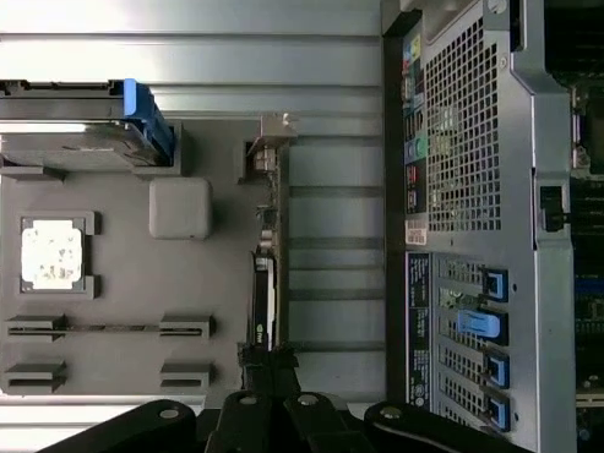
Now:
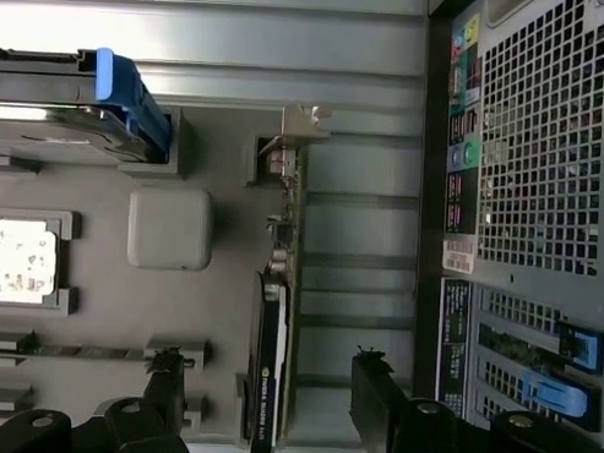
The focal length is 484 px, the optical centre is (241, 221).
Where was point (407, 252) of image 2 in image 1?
[377, 233]
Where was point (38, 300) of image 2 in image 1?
[68, 286]
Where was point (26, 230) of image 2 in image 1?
[56, 228]
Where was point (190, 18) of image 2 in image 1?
[184, 47]
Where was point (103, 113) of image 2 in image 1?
[127, 125]
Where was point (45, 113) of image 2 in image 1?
[85, 127]
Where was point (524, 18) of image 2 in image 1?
[449, 37]
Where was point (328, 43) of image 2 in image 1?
[301, 61]
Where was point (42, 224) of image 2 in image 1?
[69, 222]
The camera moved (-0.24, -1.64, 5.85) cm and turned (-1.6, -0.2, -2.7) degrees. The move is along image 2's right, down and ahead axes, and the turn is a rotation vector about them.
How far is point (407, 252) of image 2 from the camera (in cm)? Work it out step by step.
In image 1: (377, 233)
Lens distortion: small
Without the rotation = (377, 233) rotated by (1.6, 0.2, 2.7) degrees = (378, 226)
Parallax in x = 378 - 407 = -29 px
Pixels from centre = 378 - 241 = 137 px
Depth = (focal length * move right - pixels from centre * move ahead) / parallax = (484 * (-0.24) - 137 * 5.85) / (-29) = (-116.16 - 801.45) / (-29) = -917.61 / (-29) = 31.6 cm
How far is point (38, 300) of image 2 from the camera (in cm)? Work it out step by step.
In image 1: (68, 286)
Lens distortion: small
Without the rotation = (68, 286) rotated by (1.6, 0.2, 2.7) degrees = (68, 264)
Parallax in y = 264 - 300 = -36 px
Pixels from centre = 264 - 221 = 43 px
Depth = (focal length * move down - pixels from centre * move ahead) / parallax = (484 * (-1.64) - 43 * 5.85) / (-36) = (-793.76 - 251.55) / (-36) = -1045.31 / (-36) = 29.0 cm
